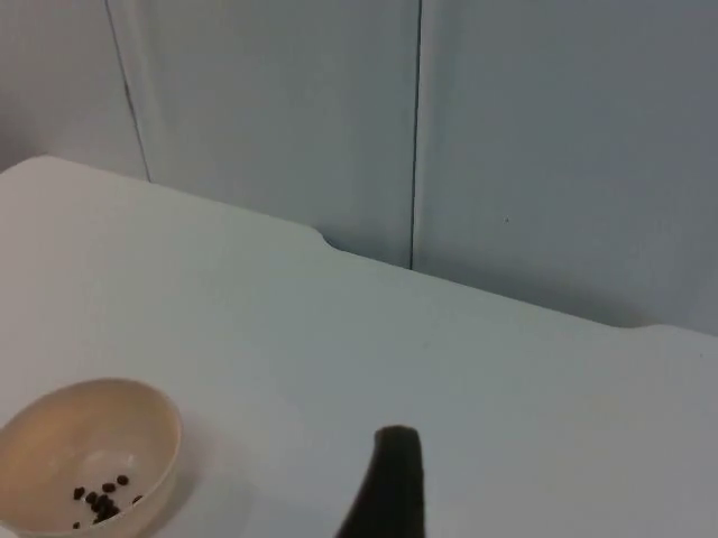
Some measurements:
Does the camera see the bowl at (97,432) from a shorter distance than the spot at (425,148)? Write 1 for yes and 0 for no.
1
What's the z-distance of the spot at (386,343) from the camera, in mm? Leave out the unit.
702
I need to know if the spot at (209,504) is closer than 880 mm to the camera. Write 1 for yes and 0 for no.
1
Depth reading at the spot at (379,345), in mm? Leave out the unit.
699
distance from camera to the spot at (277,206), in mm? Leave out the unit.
874
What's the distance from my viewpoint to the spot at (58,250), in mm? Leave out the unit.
844
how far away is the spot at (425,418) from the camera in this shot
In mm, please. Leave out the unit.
623
